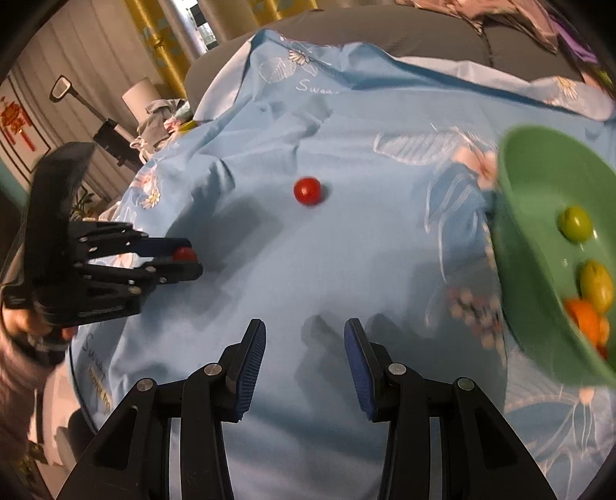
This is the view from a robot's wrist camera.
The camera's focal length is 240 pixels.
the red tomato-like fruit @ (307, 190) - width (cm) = 2.5
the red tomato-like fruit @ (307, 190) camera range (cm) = 21.0
